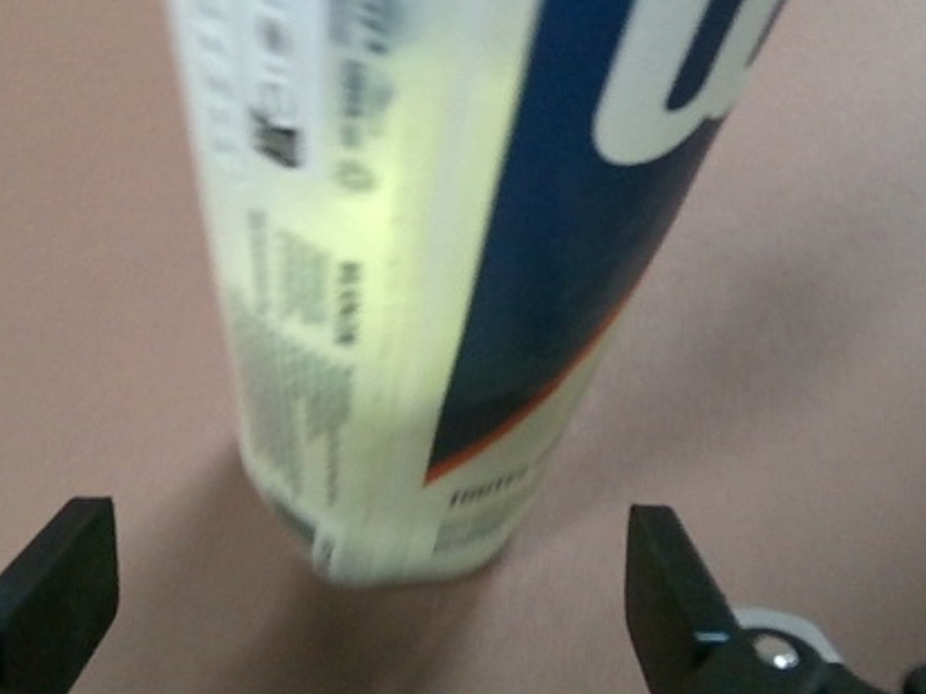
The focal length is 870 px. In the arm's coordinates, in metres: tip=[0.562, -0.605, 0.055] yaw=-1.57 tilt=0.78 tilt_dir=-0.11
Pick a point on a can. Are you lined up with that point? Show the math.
Can: at (441, 130)
Where the gripper would land if it went straight down: (362, 634)
Error right in the image ~ 0.002 m
Error up in the image ~ 0.008 m
Image right, in the arm's axes = (cos(yaw), sin(yaw)) = (cos(-1.57), sin(-1.57)) = (0.001, -1.000)
Image up, in the arm's axes = (-sin(yaw), cos(yaw)) = (1.000, 0.001)
Move = error right * image right + error up * image up = 0.002 * (0.001, -1.000) + 0.008 * (1.000, 0.001) = (0.008, -0.002) m
Goal = tip + move = (0.562, -0.605) + (0.008, -0.002) = (0.570, -0.607) m
Length of the move = sqrt(0.008**2 + (-0.002)**2) = 0.008 m
Lined up (within 0.02 m)? 0.008 < 0.02, so yes
